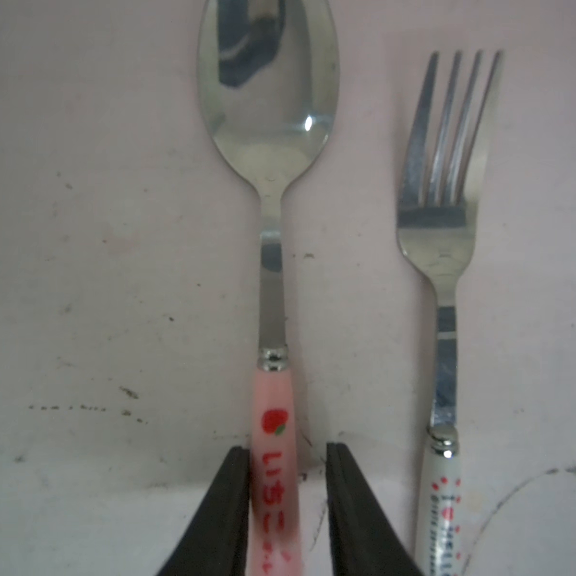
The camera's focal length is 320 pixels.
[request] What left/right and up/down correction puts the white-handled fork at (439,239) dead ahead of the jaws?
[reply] 43 millimeters right, 56 millimeters up.
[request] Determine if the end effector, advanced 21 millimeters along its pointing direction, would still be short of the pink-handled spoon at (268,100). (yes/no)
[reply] Yes.
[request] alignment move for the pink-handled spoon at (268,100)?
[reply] 6 millimeters left, 89 millimeters up.
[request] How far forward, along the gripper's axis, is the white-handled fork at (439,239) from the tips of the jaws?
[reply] 26 millimeters.
